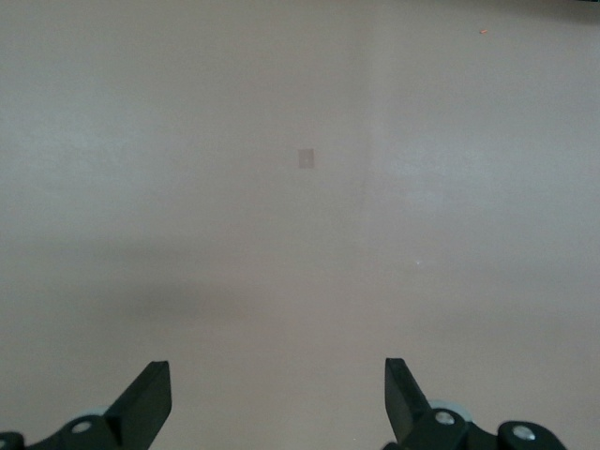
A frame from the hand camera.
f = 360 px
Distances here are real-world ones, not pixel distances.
How much is the distance from the spot at pixel x=558, y=412 to the spot at pixel x=532, y=208?
=> 0.359 m
How much distance separates the camera from the spot at pixel x=558, y=412?
=> 0.626 m
Along the viewing direction, how far away is the spot at pixel x=241, y=84?
=> 0.557 m
How far from the camera would you say the spot at pixel x=324, y=307 is?
=> 0.592 m
How much farther into the scene does the spot at pixel x=113, y=76 lie than the spot at pixel x=129, y=426?
=> 0.431 m
